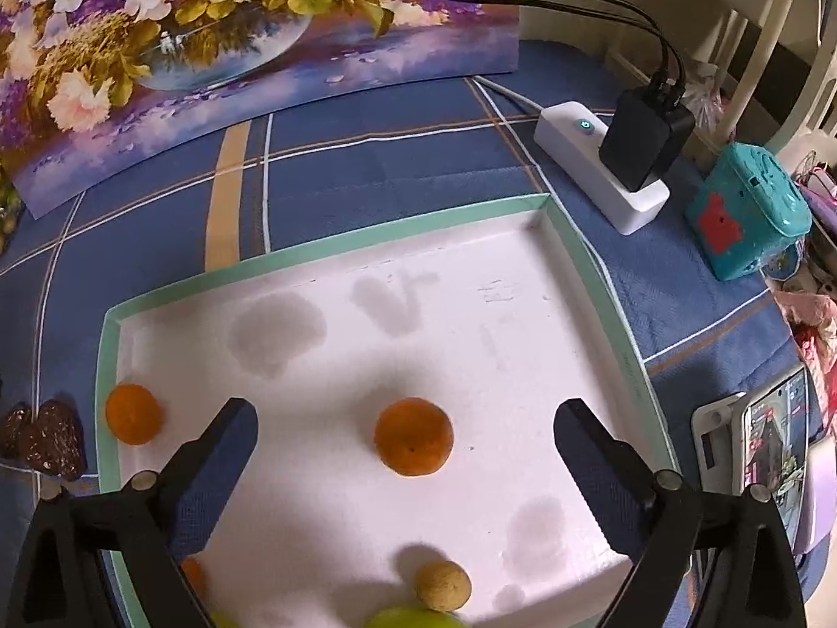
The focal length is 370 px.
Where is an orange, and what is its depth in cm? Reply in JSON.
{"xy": [414, 437], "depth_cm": 14.9}
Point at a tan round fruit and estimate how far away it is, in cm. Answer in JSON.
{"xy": [443, 586], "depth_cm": 12.3}
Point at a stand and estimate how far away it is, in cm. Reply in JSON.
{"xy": [708, 443], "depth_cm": 15.8}
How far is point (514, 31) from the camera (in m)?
0.286
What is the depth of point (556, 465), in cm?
16.4
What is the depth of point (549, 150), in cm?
26.5
